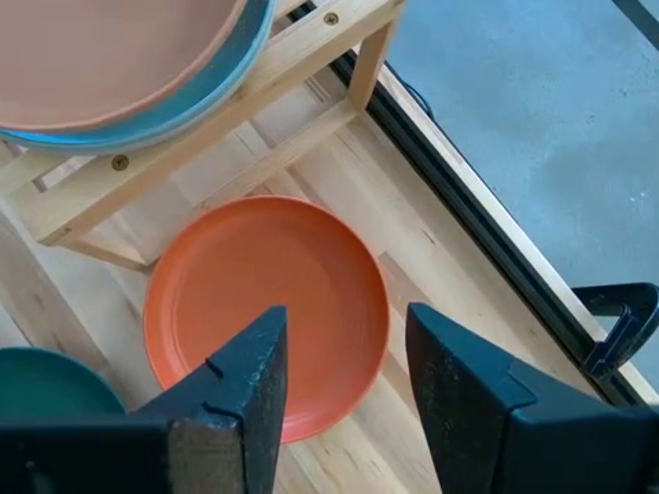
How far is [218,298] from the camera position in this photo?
1.221 ft

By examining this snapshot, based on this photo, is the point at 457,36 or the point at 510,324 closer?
the point at 510,324

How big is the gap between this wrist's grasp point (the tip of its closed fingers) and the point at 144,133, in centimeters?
14.6

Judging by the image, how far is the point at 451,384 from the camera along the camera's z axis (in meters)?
0.080

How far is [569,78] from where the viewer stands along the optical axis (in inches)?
56.06

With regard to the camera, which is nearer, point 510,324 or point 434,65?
point 510,324

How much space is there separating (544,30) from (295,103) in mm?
1365

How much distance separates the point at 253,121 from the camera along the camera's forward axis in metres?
0.412

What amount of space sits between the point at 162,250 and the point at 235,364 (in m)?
0.333

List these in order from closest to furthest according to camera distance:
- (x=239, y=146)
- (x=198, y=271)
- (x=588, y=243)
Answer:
1. (x=198, y=271)
2. (x=239, y=146)
3. (x=588, y=243)

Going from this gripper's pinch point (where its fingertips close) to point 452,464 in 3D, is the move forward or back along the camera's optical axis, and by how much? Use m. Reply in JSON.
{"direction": "back", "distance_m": 0.029}

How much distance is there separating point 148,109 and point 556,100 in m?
1.491

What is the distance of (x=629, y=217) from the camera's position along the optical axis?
53.94 inches

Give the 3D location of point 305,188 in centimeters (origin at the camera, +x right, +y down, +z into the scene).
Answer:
(-2.2, -5.3, 40.7)

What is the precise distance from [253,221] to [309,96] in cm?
13.7

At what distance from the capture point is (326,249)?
384 mm

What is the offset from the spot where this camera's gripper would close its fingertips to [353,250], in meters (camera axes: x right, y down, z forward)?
(0.015, -0.016, 0.267)

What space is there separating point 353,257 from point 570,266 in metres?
1.163

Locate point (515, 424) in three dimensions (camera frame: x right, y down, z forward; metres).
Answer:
(0.025, 0.024, 0.061)

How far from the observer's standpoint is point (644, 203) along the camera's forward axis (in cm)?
138.3

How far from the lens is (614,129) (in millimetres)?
1413

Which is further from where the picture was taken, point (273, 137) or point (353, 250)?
point (273, 137)

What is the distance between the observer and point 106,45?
0.212 metres

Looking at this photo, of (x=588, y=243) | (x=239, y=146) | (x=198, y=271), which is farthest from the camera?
(x=588, y=243)

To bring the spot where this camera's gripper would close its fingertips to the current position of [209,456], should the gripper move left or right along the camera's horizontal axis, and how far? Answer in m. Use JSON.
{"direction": "left", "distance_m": 0.017}

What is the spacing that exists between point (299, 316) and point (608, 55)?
156.1 cm

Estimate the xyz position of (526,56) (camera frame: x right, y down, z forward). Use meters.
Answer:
(0.616, -0.596, 1.420)
